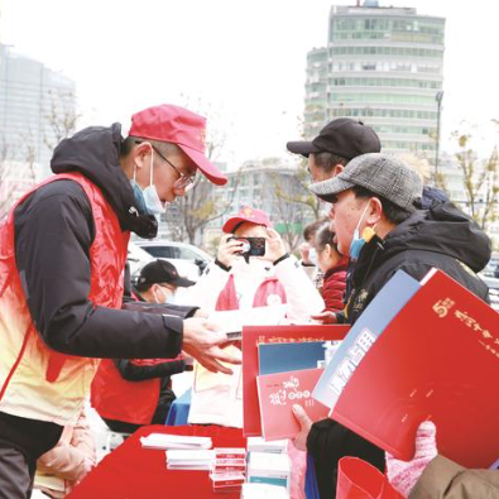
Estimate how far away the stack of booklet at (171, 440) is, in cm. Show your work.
Opposite edges: (139, 439), (212, 445)
True size: about 33.6 cm
Apparent size = sqrt((212 - 139)^2 + (445 - 439)^2) = 73 px
Focal length: about 650 px
Depth = focal length * true size / apparent size = 650 * 33.6 / 73 = 299.2 cm
